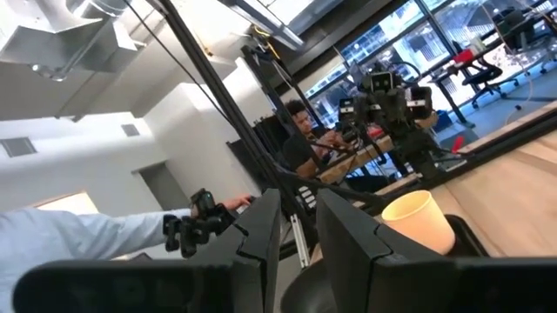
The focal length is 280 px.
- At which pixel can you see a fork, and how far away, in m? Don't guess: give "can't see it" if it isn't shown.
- can't see it
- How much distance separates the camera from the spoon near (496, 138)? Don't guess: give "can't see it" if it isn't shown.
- can't see it
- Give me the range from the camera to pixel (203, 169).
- Estimated at 4.30 m.
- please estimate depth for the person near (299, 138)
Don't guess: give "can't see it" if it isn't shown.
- It's roughly 2.05 m from the lens.
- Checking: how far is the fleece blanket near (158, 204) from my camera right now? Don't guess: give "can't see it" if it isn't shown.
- can't see it
